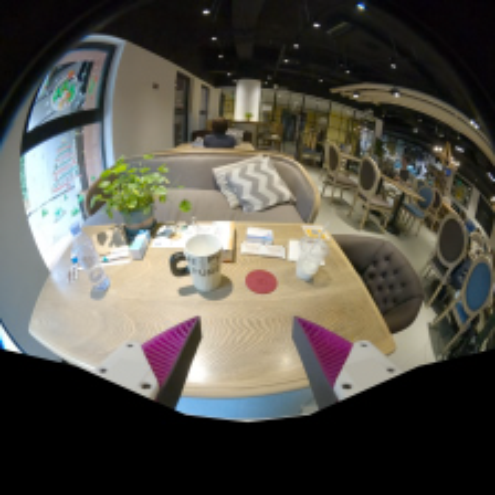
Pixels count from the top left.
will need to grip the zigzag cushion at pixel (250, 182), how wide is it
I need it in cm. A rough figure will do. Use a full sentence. The real width of the zigzag cushion at pixel (250, 182) is roughly 46 centimeters.
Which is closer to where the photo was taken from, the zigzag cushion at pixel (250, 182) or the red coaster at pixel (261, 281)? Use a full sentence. From the camera's viewpoint, the closer of the zigzag cushion at pixel (250, 182) and the red coaster at pixel (261, 281) is the red coaster.
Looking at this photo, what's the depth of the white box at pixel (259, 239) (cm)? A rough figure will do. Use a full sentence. The z-distance from the camera to the white box at pixel (259, 239) is 69 centimeters.
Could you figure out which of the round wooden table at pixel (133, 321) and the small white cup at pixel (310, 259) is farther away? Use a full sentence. From the camera's viewpoint, the farther of the round wooden table at pixel (133, 321) and the small white cup at pixel (310, 259) is the small white cup.
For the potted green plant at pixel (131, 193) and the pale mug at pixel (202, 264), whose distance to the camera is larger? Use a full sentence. Measured from the camera, the farther of the potted green plant at pixel (131, 193) and the pale mug at pixel (202, 264) is the potted green plant.
